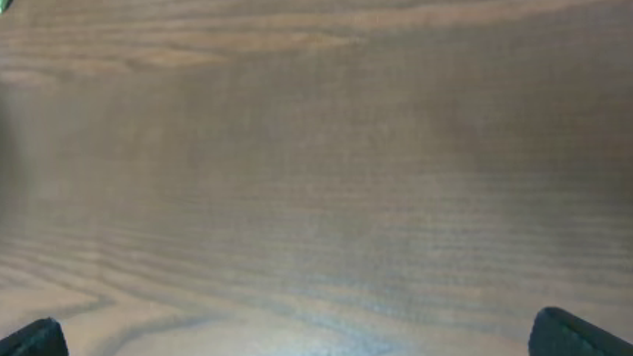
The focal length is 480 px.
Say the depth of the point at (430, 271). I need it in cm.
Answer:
24.9
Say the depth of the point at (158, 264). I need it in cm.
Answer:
31.5
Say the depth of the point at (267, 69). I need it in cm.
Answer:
32.8
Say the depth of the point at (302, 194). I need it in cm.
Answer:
28.9
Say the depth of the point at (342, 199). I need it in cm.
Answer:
27.9
